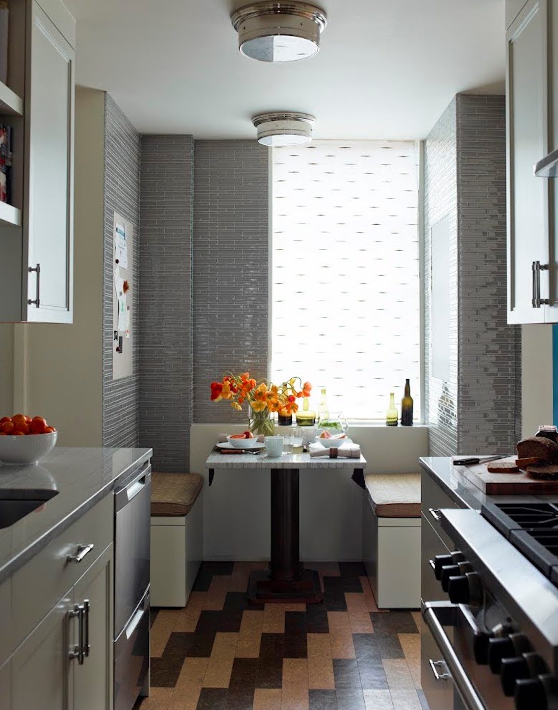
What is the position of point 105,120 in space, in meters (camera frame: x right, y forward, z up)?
(-0.93, 4.11, 1.25)

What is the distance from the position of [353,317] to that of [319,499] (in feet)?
4.00

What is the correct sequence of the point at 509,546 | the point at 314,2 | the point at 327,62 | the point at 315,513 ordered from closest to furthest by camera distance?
the point at 509,546, the point at 314,2, the point at 327,62, the point at 315,513

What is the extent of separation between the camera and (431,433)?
4.85 metres

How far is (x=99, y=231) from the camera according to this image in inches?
162

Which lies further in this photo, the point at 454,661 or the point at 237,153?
the point at 237,153

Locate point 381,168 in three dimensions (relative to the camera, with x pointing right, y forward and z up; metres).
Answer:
(0.68, 5.15, 1.24)

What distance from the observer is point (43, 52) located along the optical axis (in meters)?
2.66

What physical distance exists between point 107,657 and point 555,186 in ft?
6.73

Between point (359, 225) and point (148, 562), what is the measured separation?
2.90m

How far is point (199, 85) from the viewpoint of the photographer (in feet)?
13.2

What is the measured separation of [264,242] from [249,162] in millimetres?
541

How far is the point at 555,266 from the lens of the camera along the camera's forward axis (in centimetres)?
240

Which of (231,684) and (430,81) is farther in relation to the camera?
(430,81)

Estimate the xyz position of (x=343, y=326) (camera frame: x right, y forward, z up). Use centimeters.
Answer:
(43, 511, 19)

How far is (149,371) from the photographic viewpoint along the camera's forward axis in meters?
4.96

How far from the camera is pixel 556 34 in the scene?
2.41 meters

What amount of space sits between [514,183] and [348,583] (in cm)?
263

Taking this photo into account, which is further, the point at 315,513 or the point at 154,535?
the point at 315,513

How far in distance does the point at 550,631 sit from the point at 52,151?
91.6 inches

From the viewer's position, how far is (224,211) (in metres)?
5.10

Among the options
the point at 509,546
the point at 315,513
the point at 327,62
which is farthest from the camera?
the point at 315,513

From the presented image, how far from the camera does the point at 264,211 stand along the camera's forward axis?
509 cm
